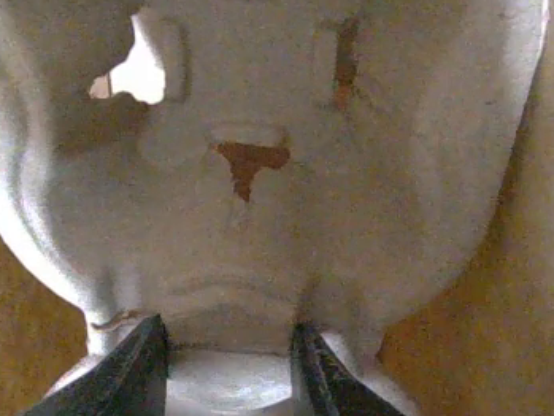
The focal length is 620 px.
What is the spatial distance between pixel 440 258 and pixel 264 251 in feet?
0.120

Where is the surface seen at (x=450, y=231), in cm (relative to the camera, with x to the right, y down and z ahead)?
(3.5, 0.5, 12.7)

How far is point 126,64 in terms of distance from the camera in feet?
0.446

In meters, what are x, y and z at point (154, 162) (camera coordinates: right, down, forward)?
(-0.027, -0.010, 0.138)

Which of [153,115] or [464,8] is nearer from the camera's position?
[464,8]

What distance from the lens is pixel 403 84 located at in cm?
12.5

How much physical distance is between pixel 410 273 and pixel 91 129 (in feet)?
0.239

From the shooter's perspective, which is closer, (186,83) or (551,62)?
(551,62)

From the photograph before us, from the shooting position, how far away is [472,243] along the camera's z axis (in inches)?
4.99

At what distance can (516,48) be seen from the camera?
11.5 cm

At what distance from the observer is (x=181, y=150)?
13.8 cm

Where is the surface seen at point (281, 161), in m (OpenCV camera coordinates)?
(0.001, -0.010, 0.139)

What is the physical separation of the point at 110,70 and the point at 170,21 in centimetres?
1.6

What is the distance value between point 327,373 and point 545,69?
67 mm

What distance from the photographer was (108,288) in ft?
0.435

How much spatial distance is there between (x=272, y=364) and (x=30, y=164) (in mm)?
64

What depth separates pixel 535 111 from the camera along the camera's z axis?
0.388 ft

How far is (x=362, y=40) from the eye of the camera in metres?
0.128

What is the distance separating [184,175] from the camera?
5.44 inches

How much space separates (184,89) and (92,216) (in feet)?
0.110
